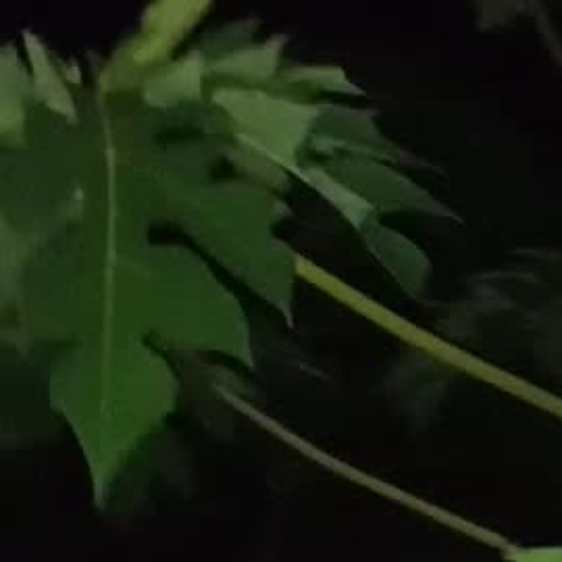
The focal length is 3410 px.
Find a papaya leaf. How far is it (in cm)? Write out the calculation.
Pixel: (134, 267)
Edges: (105, 500), (138, 100)
Span in pixels = √((138 - 105)² + (500 - 100)²) = 401 px
True span ≈ 30.0 cm
Depth = focal length · true span / span in pixels = 3410 · 30.0 / 401 = 255.1 cm
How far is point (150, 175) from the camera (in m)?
2.606
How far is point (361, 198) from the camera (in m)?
2.768
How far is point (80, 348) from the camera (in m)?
2.525
